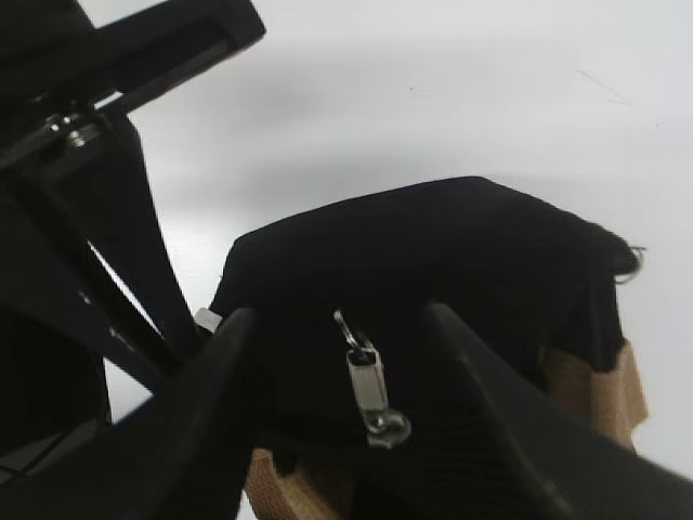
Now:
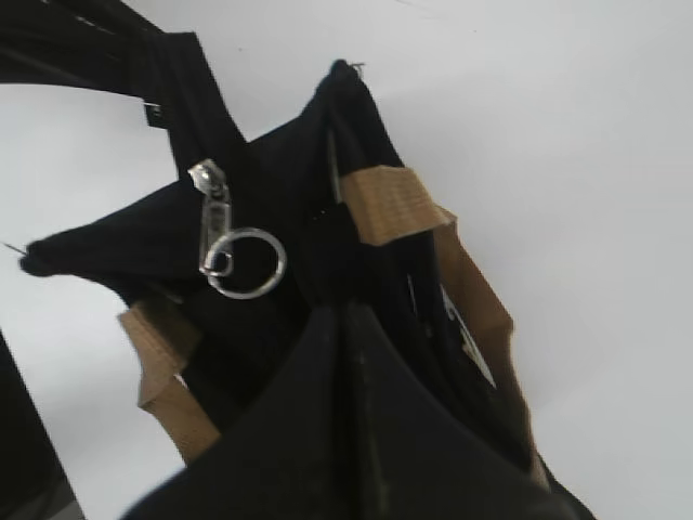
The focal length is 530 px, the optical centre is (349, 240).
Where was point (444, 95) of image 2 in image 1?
[616, 181]
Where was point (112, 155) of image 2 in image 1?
[258, 158]
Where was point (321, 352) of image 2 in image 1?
on the gripper
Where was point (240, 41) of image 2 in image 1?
[419, 73]
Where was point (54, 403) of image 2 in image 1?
[134, 395]
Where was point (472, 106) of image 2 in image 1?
[643, 200]
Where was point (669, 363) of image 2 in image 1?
out of view
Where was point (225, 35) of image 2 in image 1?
[406, 63]
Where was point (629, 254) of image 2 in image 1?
out of view
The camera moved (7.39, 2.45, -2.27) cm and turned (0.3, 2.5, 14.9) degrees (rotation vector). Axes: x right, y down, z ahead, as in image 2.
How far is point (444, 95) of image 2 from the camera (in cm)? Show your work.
In image 1: (616, 181)
Lens distortion: small
Corrected for the turn = (616, 181) rotated by (-0.3, -2.5, -14.9) degrees = (565, 123)
Parallax in x = 565 - 444 = 121 px
Pixels from centre = 565 - 349 = 216 px
Depth = (focal length * move right - pixels from centre * move ahead) / parallax = (530 * 7.39 - 216 * (-2.27)) / 121 = (3916.7 - (-490.32)) / 121 = 4407.02 / 121 = 36.4 cm
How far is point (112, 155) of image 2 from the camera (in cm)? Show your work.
In image 1: (258, 158)
Lens distortion: small
Corrected for the turn = (258, 158) rotated by (-0.3, -2.5, -14.9) degrees = (216, 189)
Parallax in x = 216 - 112 = 104 px
Pixels from centre = 216 - 349 = -133 px
Depth = (focal length * move right - pixels from centre * move ahead) / parallax = (530 * 7.39 - (-133) * (-2.27)) / 104 = (3916.7 - 301.91) / 104 = 3614.79 / 104 = 34.8 cm
